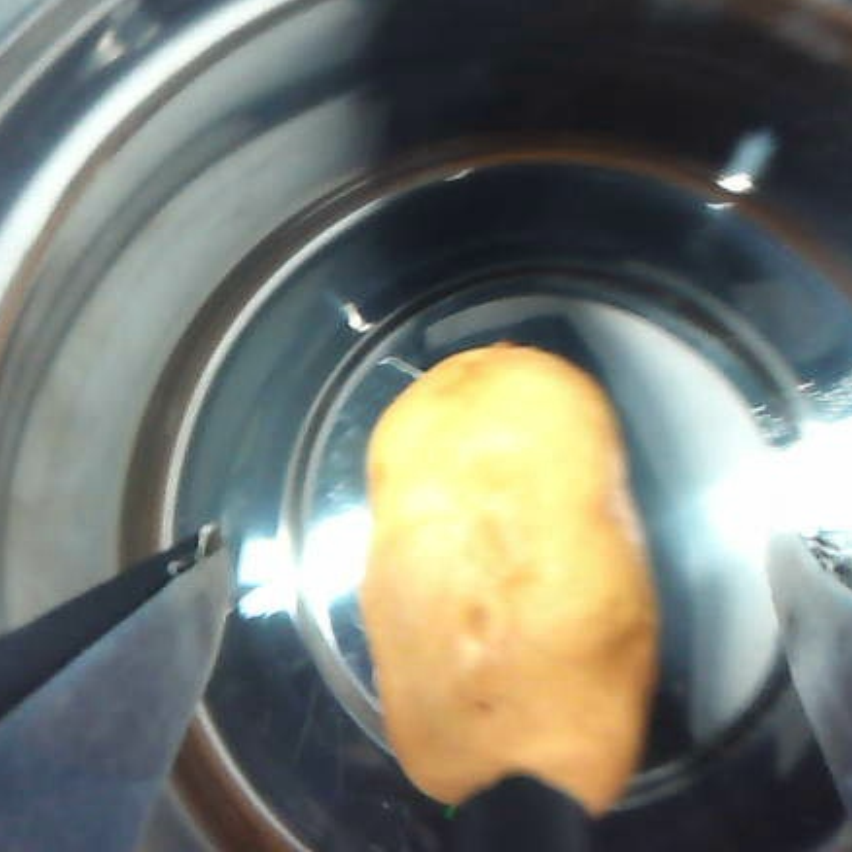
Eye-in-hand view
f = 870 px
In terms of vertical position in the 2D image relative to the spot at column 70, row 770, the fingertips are further up.
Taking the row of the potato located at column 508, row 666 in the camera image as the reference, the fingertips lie above it.
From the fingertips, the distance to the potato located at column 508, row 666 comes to 3.5 centimetres.
